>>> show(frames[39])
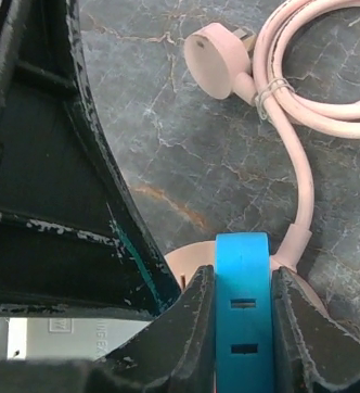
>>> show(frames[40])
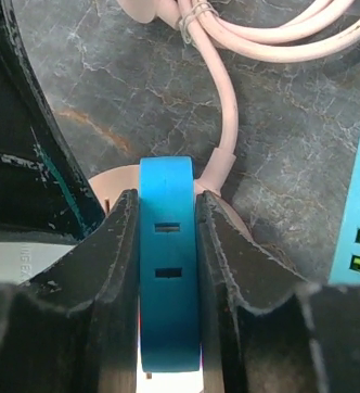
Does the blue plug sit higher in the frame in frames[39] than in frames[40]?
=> no
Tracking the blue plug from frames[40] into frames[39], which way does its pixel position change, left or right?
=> right
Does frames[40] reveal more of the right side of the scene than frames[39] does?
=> yes
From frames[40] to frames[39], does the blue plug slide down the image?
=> yes
